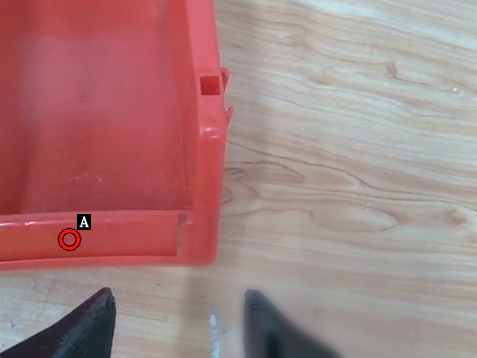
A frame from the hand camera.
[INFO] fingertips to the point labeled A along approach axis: 4.0 centimeters
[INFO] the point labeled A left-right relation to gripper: left
